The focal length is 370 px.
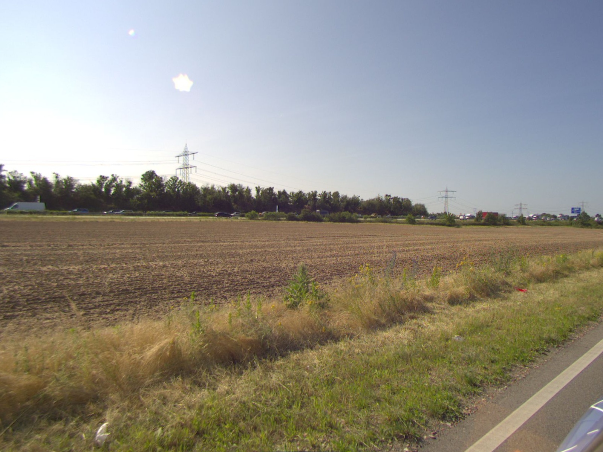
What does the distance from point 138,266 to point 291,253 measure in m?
7.42

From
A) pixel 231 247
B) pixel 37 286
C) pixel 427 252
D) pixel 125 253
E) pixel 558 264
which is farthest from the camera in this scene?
pixel 231 247

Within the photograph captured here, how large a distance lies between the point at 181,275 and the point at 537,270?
10.1m

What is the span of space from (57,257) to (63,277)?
5.05 metres

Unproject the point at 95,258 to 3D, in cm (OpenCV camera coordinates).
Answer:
(-788, 121, 1436)

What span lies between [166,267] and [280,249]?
826 cm

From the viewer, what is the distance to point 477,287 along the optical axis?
8.30 meters

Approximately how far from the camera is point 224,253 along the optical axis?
17479 mm

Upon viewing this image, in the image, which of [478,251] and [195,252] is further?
[478,251]

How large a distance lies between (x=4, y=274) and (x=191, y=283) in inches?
202

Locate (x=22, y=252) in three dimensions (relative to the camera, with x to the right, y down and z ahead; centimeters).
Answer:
(-1150, 107, 1543)

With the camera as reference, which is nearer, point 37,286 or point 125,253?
point 37,286

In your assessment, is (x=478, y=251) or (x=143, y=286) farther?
(x=478, y=251)

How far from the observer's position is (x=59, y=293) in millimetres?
8296

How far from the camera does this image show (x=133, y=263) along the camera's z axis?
1336 cm

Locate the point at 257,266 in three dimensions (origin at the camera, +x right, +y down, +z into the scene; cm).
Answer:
(-150, 136, 1291)

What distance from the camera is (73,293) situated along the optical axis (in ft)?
27.2

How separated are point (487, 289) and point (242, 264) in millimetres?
8252

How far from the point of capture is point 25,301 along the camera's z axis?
767cm

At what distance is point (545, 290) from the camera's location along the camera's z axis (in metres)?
8.53

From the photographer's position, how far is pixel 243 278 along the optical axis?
429 inches

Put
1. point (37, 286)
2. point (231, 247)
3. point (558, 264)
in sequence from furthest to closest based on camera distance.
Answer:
point (231, 247) → point (558, 264) → point (37, 286)

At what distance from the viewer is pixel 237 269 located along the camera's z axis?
1228 cm
